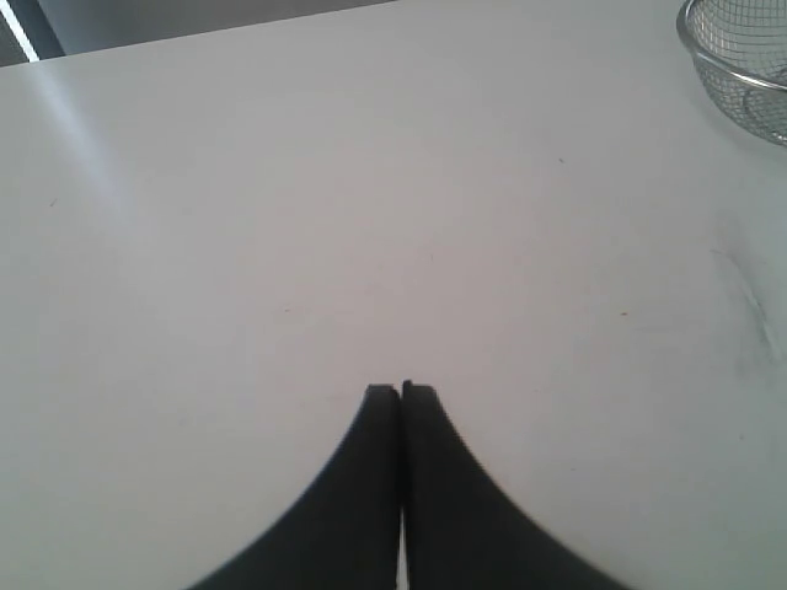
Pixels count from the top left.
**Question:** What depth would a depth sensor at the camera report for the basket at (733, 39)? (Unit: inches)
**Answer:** 16.6 in

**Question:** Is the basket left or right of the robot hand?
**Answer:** right

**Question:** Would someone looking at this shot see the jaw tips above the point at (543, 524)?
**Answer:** yes

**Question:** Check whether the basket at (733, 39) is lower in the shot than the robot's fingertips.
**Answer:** no

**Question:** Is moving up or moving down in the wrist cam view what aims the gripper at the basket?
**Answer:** up

